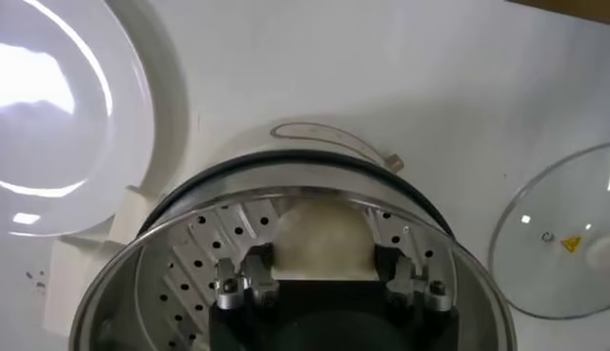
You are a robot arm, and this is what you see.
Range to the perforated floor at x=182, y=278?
About 10.4 inches.
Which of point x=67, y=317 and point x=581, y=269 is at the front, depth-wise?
Point x=67, y=317.
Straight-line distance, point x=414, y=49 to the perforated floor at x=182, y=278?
About 13.0 inches.
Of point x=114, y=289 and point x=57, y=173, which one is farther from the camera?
Point x=57, y=173.
